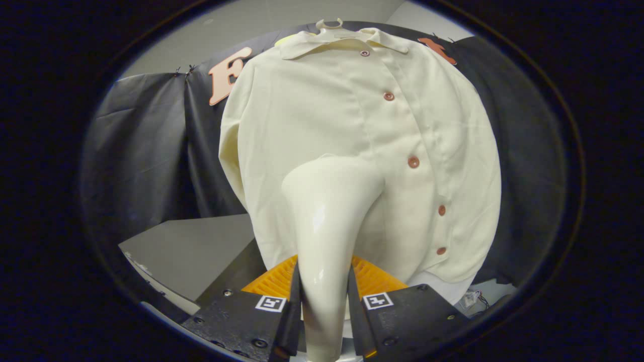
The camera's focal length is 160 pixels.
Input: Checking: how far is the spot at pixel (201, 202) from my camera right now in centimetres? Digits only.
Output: 55.8
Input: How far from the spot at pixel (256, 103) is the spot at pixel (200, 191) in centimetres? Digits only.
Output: 58.2
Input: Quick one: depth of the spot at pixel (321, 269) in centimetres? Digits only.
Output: 9.9
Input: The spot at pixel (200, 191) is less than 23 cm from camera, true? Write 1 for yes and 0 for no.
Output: 0
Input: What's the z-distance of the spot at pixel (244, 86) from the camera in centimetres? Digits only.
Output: 18.9
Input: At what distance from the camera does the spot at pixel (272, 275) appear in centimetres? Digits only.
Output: 9.7
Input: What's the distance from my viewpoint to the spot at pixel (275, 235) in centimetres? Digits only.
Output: 18.0
